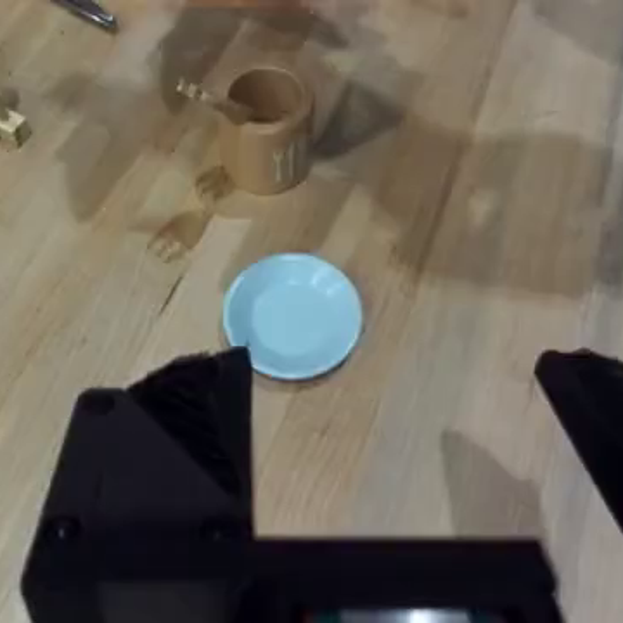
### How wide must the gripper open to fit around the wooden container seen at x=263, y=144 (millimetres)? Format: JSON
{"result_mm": 52}

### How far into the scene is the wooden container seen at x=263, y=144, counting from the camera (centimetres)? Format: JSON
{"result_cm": 36.8}

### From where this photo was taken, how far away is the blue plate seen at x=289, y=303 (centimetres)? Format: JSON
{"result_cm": 36.8}

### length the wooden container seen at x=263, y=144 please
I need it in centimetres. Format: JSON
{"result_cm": 7.5}

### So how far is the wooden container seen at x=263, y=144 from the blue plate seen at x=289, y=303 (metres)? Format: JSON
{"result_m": 0.094}

